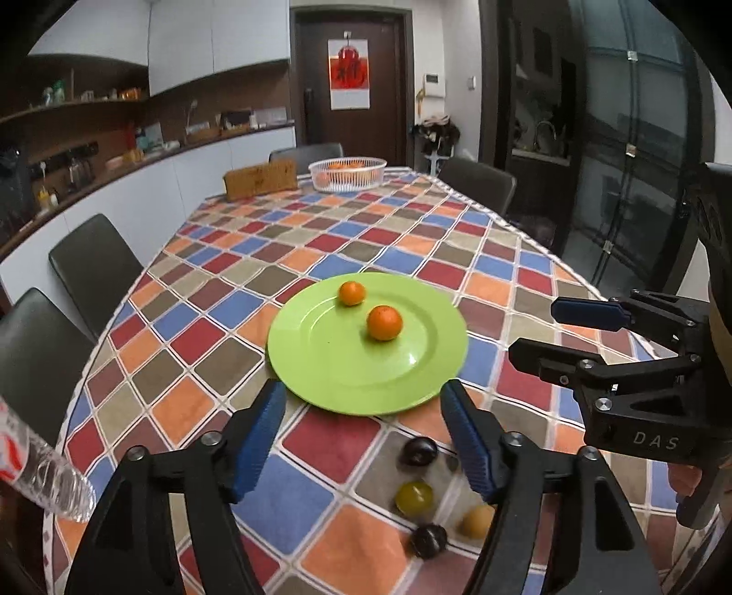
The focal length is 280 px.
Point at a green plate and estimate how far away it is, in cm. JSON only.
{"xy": [324, 356], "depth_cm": 29.3}
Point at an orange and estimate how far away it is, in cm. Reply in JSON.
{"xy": [384, 323], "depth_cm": 29.1}
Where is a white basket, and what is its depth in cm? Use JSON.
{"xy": [367, 174], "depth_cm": 81.0}
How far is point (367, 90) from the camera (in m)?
1.813
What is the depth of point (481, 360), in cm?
28.5
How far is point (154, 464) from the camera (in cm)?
6.3
